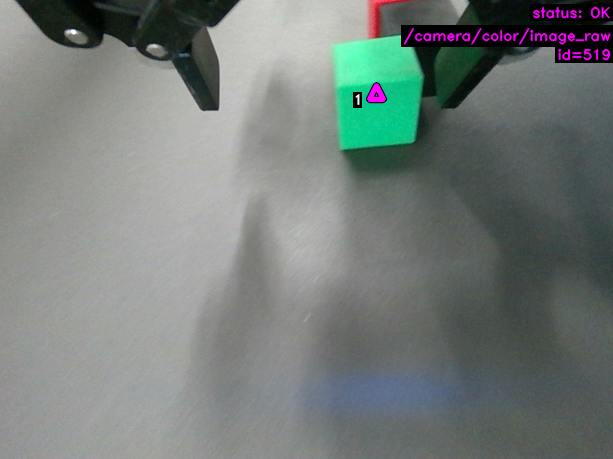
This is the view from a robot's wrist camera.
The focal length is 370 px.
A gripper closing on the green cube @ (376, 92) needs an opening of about 3.3cm.
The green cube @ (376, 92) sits 14.3cm from the camera.
